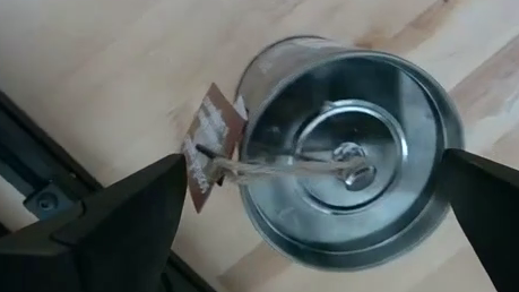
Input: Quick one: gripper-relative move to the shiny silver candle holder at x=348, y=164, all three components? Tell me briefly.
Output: Estimate: 13 millimetres right, 4 millimetres down and 6 millimetres forward.
